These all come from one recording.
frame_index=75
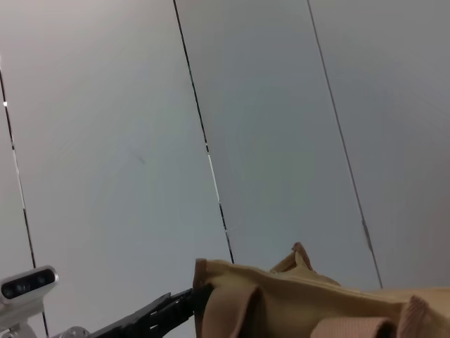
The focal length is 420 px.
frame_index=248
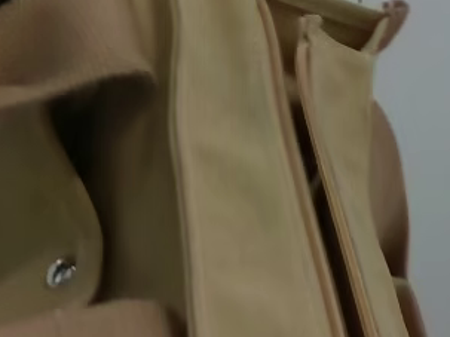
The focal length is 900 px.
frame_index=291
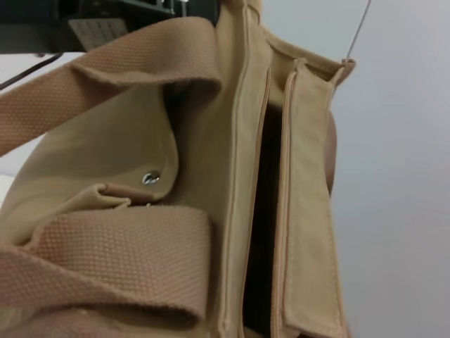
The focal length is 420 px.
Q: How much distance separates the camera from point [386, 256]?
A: About 0.498 meters.
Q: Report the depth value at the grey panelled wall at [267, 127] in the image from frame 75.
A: Depth: 0.798 meters.
